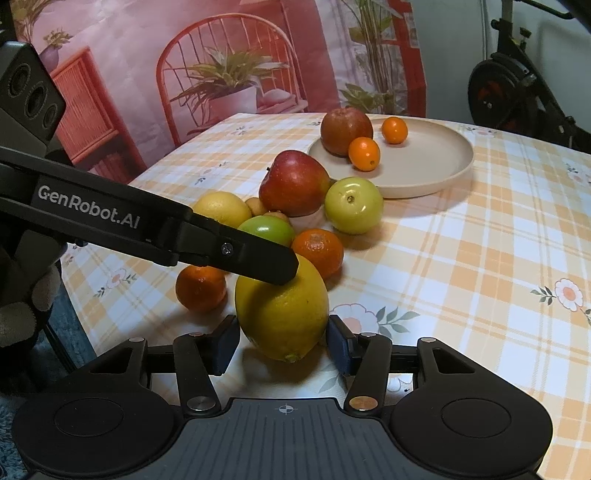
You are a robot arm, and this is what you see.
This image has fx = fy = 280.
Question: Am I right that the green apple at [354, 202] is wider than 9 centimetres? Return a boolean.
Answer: false

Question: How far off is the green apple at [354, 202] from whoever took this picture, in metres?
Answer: approx. 0.200 metres

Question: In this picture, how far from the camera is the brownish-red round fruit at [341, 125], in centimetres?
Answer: approx. 28.8 centimetres

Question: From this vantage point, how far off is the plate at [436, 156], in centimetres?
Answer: approx. 27.8 centimetres

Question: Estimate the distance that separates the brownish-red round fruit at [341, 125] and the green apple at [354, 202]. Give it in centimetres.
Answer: approx. 14.3 centimetres

